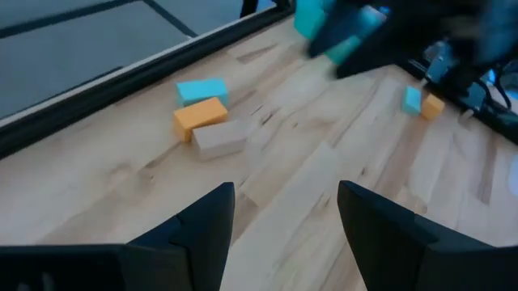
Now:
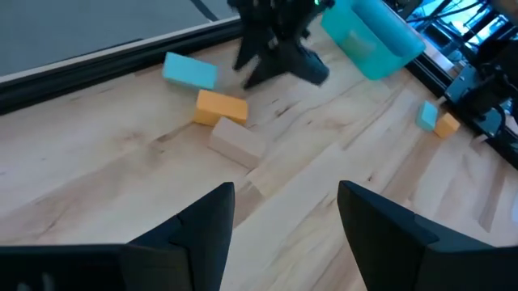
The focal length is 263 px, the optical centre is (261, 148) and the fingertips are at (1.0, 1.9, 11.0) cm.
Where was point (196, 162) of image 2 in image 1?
[188, 181]
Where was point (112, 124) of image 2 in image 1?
[98, 159]
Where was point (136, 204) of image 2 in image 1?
[131, 234]
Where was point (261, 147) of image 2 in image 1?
[249, 158]
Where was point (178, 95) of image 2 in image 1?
[161, 119]
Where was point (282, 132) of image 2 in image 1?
[269, 139]
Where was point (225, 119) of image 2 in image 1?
[205, 127]
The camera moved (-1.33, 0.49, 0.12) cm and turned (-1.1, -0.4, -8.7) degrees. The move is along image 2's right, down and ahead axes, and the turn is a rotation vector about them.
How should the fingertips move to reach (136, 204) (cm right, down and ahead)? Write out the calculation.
Match in image 1: (131, 234)
Lens distortion: small, but the parallax is too slight for a reliable depth
Depth by eye ~ 25.5 cm
Right of the camera = (x - centre x) * depth / focal length = (136 - 261) * 25.5 / 263 = -12.1 cm
Down from the camera = (y - centre y) * depth / focal length = (204 - 148) * 25.5 / 263 = 5.4 cm
From the fingertips = (right, down, depth) - fingertips = (-12.1, 5.4, 25.5) - (1.0, 1.9, 11.0) = (-13.1, 3.5, 14.5) cm
If I closed now, would that point be between the fingertips? no
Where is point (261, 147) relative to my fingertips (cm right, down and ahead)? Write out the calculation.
Match in image 1: (249, 158)
Lens distortion: small
With the camera's turn undone = (249, 158) rotated by (1.1, 0.4, 8.7) degrees = (250, 151)
Shift in x = 250 - 261 = -11 px
Pixels from centre = 250 - 261 = -11 px
Depth = (focal length * move right - pixels from centre * move ahead) / shift = (263 * (-1.33) - (-11) * 0.12) / (-11) = (-349.79 - (-1.32)) / (-11) = -348.47 / (-11) = 31.7 cm
Right of the camera = (x - centre x) * depth / focal length = (261 - 261) * 31.7 / 263 = 0.0 cm
Down from the camera = (y - centre y) * depth / focal length = (147 - 148) * 31.7 / 263 = -0.1 cm
From the fingertips = (right, down, depth) - fingertips = (0.0, -0.1, 31.7) - (1.0, 1.9, 11.0) = (-1.0, -2.0, 20.7) cm
If I closed now, would that point be between the fingertips? no
